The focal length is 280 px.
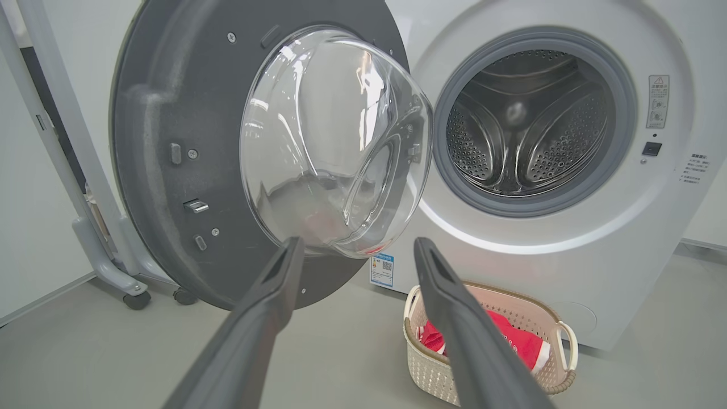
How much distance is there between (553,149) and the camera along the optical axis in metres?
0.77

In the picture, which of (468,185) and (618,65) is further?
(468,185)

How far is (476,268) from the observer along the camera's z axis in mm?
629

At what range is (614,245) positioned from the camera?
0.50m

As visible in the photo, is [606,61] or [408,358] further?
[408,358]

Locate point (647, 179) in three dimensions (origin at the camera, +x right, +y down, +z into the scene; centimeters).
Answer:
(47.2, -6.3, 43.9)

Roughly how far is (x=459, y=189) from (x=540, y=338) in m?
0.33

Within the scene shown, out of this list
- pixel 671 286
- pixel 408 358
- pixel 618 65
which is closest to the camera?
pixel 618 65

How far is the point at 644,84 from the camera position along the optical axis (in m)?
0.40

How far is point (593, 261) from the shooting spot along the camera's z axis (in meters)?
0.54

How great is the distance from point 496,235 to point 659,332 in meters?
0.63

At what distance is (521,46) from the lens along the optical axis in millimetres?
440

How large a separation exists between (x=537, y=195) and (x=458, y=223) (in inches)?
6.42

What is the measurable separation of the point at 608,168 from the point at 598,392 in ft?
1.57

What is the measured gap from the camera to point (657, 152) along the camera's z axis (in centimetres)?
41.8

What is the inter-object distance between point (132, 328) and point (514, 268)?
0.80 metres

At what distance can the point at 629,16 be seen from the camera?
36.5 centimetres

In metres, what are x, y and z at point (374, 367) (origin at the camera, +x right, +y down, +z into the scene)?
(0.020, 0.291, 0.531)

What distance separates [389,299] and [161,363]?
0.47 metres

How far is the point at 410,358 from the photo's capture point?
51.3 cm

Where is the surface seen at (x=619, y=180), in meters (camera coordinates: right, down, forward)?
(0.442, -0.063, 0.461)

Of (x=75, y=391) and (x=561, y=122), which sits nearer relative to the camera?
(x=75, y=391)

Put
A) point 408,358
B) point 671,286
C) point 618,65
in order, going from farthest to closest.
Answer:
point 671,286, point 408,358, point 618,65
